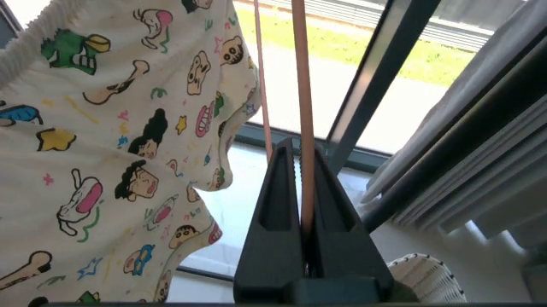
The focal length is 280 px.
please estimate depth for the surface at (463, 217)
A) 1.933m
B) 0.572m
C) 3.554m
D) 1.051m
D
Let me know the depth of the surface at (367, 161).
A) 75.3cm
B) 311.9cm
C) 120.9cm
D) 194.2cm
C
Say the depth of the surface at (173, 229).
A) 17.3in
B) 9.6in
A
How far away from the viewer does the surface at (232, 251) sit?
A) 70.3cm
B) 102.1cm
B
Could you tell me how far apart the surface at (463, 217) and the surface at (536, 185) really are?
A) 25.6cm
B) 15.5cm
A
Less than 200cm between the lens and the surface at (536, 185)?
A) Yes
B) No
A
